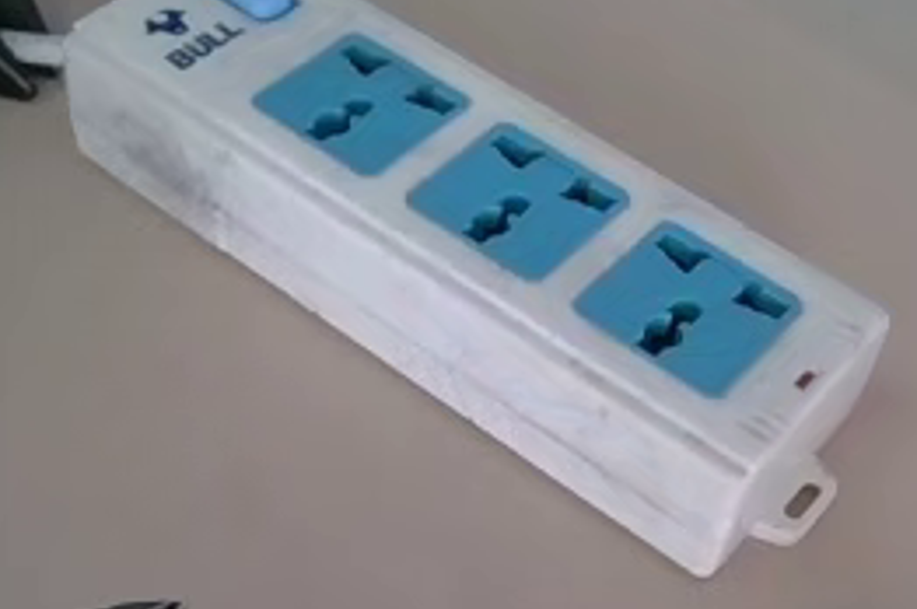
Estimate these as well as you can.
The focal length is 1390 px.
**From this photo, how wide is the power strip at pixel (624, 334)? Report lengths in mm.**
Somewhere near 63 millimeters.

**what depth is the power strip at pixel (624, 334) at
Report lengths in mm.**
Close to 263 millimeters.

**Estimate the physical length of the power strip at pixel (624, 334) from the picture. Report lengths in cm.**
Around 17.5 centimeters, longest side.

